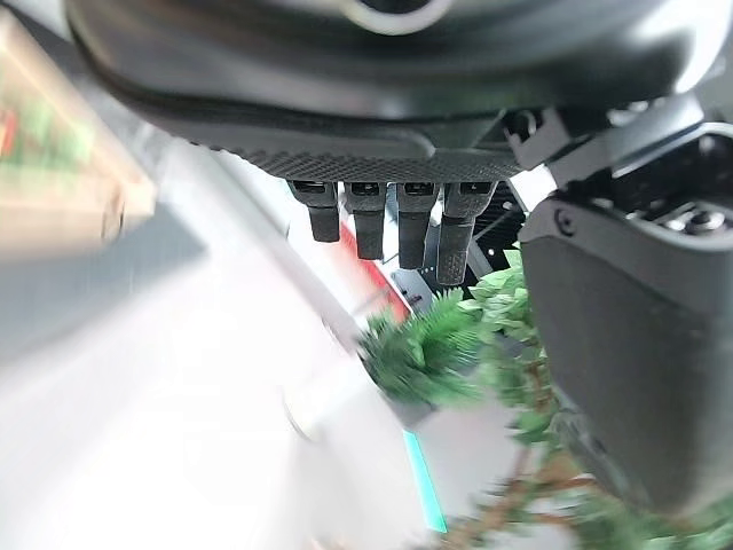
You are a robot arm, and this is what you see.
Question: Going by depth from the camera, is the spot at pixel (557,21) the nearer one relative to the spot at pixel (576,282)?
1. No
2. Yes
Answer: 2.

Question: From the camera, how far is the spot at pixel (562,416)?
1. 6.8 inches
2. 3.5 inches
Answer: 2.

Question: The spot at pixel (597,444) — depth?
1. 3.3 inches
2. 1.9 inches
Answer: 1.

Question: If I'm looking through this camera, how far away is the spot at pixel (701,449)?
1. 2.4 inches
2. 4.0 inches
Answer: 1.

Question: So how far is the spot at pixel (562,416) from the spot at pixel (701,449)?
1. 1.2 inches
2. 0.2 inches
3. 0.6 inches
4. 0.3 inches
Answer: 1.

